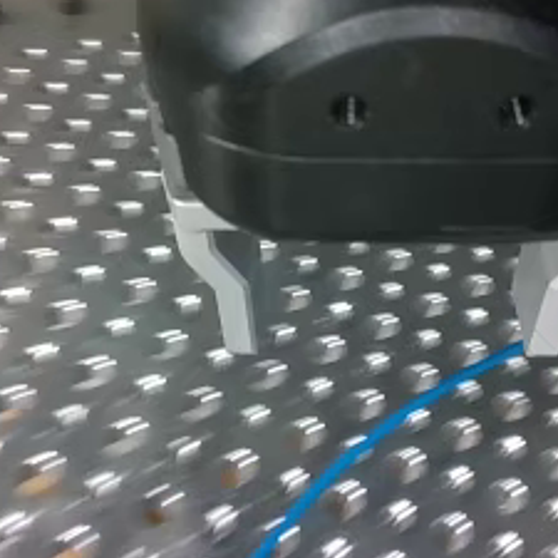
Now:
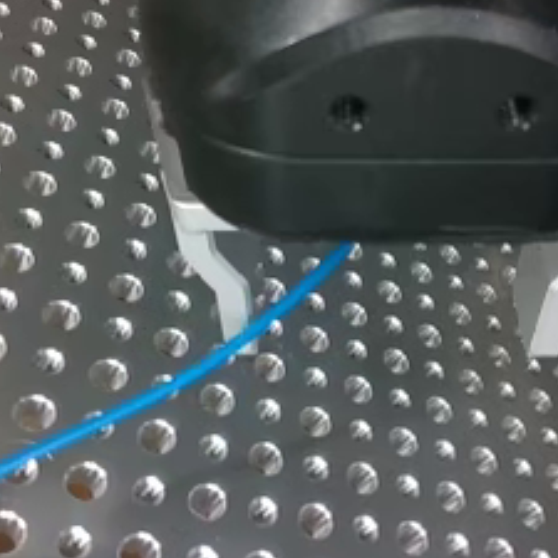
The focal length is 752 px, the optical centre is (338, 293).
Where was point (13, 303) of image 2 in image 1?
[486, 256]
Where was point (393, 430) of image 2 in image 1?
out of view
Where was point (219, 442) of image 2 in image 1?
out of view
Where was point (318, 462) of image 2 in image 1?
out of view
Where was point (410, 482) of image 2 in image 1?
out of view
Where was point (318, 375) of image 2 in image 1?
out of view
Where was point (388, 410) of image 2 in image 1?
out of view
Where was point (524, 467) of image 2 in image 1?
out of view
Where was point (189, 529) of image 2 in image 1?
out of view
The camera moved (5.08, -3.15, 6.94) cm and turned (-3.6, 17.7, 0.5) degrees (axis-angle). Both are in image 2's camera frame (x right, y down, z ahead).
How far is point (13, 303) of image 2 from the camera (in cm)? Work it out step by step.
Same point in image 1: (486, 256)
Lens distortion: small
Without the rotation = (486, 256) rotated by (3.6, -17.7, -0.5) degrees = (251, 209)
Shift in x = 251 − 13 = 238 px
Pixels from centre = 251 − 338 = -87 px
Depth = (focal length × move right − pixels from centre × move ahead) / shift = (752 × 5.08 − (-87) × 6.94) / 238 = (3820.16 − (-603.78)) / 238 = 4423.94 / 238 = 18.6 cm
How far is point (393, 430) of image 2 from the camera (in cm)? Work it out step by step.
Same point in image 1: out of view, so can't triangulate
Depth ≈ 22.0 cm
